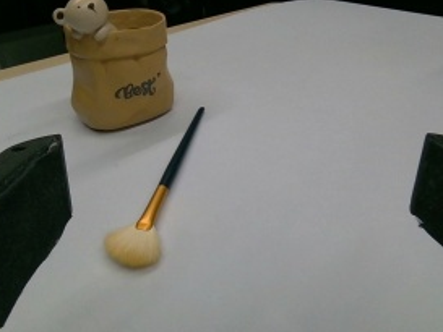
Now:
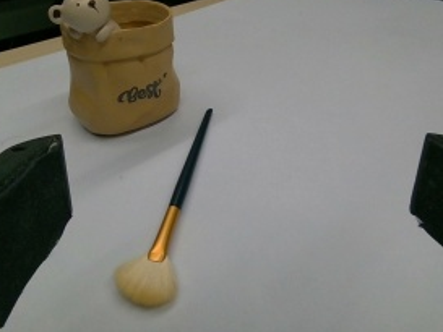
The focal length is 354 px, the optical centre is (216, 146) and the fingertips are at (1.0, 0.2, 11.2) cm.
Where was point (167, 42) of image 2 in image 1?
[161, 44]
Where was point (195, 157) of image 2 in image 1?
[185, 147]
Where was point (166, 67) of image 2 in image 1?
[160, 67]
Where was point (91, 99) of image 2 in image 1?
[90, 95]
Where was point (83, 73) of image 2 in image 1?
[84, 71]
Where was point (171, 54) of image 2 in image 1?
[164, 55]
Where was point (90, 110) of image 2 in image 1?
[89, 106]
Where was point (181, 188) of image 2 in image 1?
[170, 171]
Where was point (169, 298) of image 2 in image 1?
[153, 261]
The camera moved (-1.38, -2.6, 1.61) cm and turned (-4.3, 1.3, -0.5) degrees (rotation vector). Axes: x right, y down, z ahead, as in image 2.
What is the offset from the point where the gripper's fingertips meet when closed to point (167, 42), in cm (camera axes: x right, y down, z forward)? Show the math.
In image 1: (161, 44)
Lens distortion: small
Without the rotation = (161, 44) rotated by (4.3, -1.3, 0.5) degrees = (152, 14)
Parallax in y = 14 - 42 = -28 px
Pixels from centre = 14 - 146 = -132 px
Depth = (focal length · move down - pixels from centre · move ahead) / parallax = (354 · (-2.6) - (-132) · 1.61) / (-28) = (-920.4 - (-212.52)) / (-28) = -707.88 / (-28) = 25.3 cm
Right of the camera = (x - centre x) · depth / focal length = (167 - 216) · 25.3 / 354 = -3.5 cm
Down from the camera = (y - centre y) · depth / focal length = (42 - 146) · 25.3 / 354 = -7.4 cm
From the fingertips = (right, down, depth) - fingertips = (-3.5, -7.4, 25.3) - (1.0, 0.2, 11.2) = (-4.5, -7.6, 14.1) cm
Between the fingers? no
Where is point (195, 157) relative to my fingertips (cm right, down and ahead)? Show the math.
In image 1: (185, 147)
Lens distortion: small
Without the rotation = (185, 147) rotated by (4.3, -1.3, 0.5) degrees = (177, 120)
Parallax in y = 120 - 157 = -37 px
Pixels from centre = 120 - 146 = -26 px
Depth = (focal length · move down - pixels from centre · move ahead) / parallax = (354 · (-2.6) - (-26) · 1.61) / (-37) = (-920.4 - (-41.86)) / (-37) = -878.54 / (-37) = 23.7 cm
Right of the camera = (x - centre x) · depth / focal length = (195 - 216) · 23.7 / 354 = -1.4 cm
Down from the camera = (y - centre y) · depth / focal length = (157 - 146) · 23.7 / 354 = 0.7 cm
From the fingertips = (right, down, depth) - fingertips = (-1.4, 0.7, 23.7) - (1.0, 0.2, 11.2) = (-2.4, 0.5, 12.5) cm
Between the fingers? no
